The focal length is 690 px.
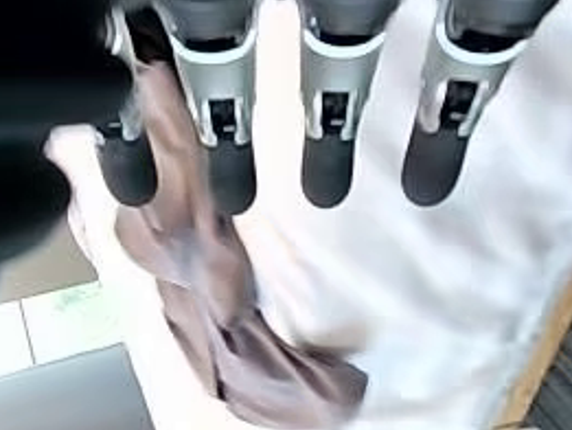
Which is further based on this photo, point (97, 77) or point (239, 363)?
point (239, 363)

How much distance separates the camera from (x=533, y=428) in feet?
3.91

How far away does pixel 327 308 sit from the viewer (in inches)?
19.62

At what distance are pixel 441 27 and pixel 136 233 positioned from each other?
0.45m

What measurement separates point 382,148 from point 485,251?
0.418 feet

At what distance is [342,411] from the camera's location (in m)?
0.51

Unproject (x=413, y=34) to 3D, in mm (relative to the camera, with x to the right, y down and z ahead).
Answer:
(65, -92, 384)

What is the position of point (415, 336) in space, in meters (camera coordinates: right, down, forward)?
(0.100, 0.095, 0.536)

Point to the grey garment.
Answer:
(229, 323)

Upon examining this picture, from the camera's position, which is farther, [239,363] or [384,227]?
[239,363]

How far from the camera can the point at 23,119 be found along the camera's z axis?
0.07 metres

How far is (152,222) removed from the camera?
50.5 centimetres

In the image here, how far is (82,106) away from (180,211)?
16.87 inches

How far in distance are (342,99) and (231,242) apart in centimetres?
32.8

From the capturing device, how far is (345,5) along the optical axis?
4.83 inches

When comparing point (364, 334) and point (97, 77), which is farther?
point (364, 334)

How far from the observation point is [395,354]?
1.787 feet

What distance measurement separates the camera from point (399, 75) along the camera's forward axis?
396mm
